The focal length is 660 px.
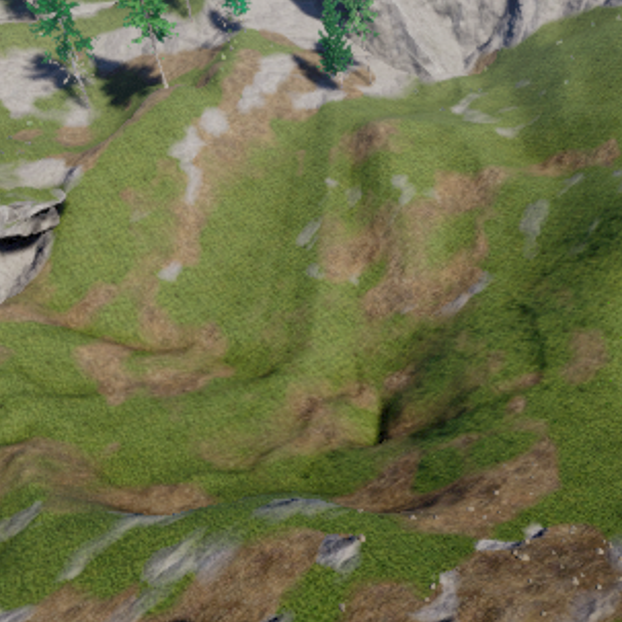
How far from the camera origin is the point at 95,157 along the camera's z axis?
204ft

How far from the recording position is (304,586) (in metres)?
25.0

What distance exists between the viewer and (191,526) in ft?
97.5

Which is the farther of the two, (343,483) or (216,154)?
(216,154)

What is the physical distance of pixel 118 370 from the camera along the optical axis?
47.8 m

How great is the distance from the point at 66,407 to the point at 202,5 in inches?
2140

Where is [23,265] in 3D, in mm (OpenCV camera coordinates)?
(-22769, -4143, 56922)

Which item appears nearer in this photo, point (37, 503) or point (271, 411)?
point (37, 503)

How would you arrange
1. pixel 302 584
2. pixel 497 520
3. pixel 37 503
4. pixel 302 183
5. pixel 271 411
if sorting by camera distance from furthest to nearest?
pixel 302 183
pixel 271 411
pixel 37 503
pixel 497 520
pixel 302 584

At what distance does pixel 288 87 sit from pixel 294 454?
43.1 m

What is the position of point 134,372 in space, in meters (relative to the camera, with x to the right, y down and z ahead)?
(-11.62, 3.78, 47.90)

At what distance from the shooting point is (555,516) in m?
27.0

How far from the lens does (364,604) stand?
23499 mm

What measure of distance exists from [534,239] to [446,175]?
11.8 m

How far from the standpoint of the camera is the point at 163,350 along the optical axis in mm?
51441

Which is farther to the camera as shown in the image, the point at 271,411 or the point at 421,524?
the point at 271,411

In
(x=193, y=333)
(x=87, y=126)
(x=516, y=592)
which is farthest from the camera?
(x=87, y=126)

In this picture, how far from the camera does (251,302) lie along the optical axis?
2086 inches

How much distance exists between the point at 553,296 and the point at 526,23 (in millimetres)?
43408

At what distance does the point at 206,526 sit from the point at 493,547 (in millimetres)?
11731

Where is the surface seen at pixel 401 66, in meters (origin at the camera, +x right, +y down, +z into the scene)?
(10.57, -28.59, 72.75)

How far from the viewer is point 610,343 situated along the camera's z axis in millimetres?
35875

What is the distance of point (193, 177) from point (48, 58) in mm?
23938
